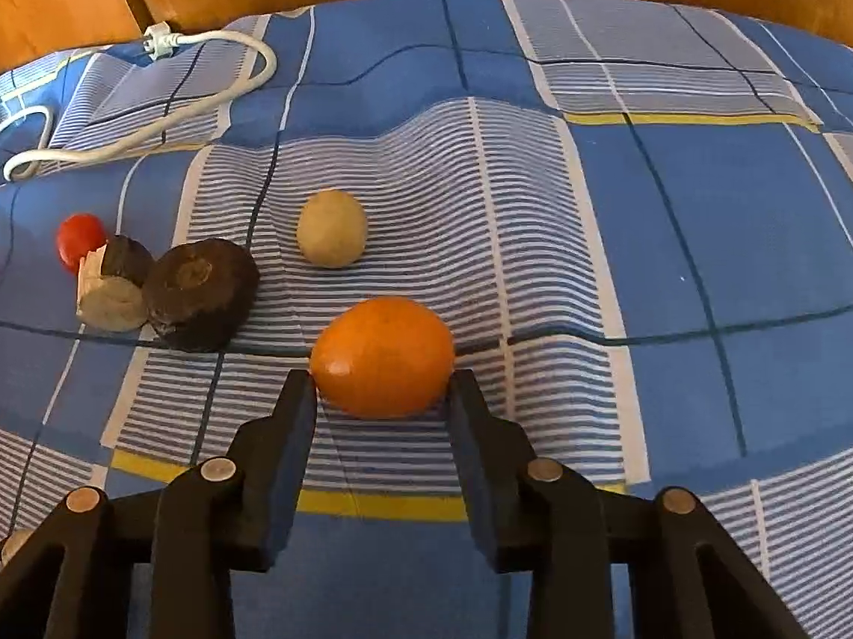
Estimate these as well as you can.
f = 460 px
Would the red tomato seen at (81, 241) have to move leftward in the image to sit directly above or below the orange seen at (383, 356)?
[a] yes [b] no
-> b
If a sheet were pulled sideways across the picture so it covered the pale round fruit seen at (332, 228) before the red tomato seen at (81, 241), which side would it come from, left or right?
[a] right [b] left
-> a
